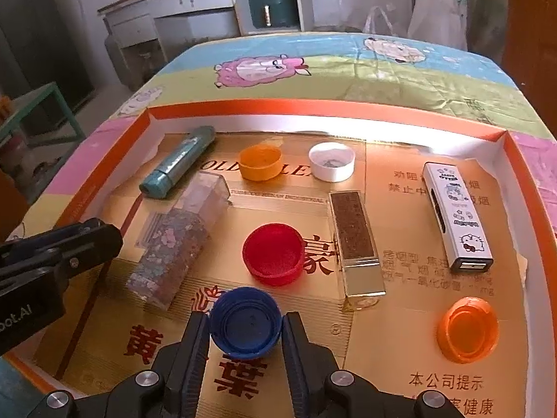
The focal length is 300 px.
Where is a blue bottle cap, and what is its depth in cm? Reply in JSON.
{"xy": [246, 316], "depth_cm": 12.5}
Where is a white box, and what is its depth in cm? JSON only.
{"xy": [467, 250], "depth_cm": 12.4}
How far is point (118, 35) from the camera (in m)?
1.449
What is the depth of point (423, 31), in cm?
88.8
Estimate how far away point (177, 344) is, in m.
0.099
